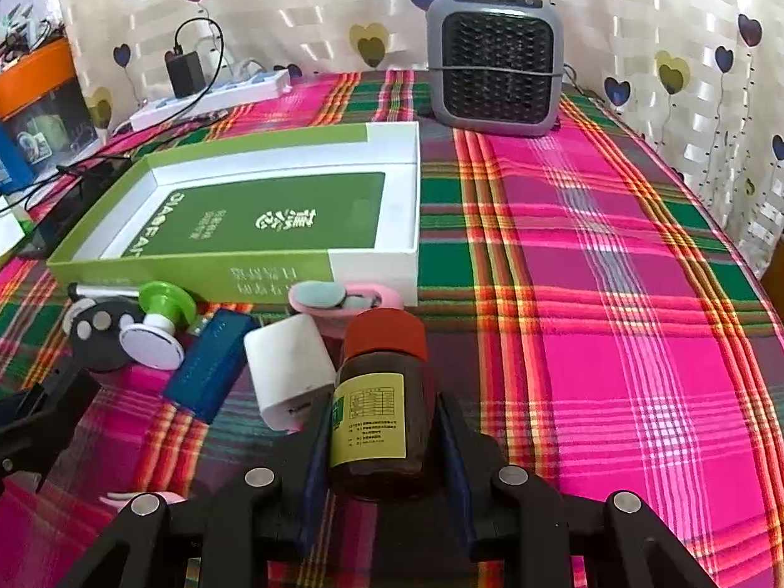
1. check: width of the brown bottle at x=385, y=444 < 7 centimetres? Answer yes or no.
Yes.
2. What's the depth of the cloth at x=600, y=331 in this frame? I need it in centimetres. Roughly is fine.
16 centimetres.
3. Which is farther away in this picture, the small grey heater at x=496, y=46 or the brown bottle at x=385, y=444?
The small grey heater.
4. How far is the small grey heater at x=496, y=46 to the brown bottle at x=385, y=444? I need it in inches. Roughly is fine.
12 inches.
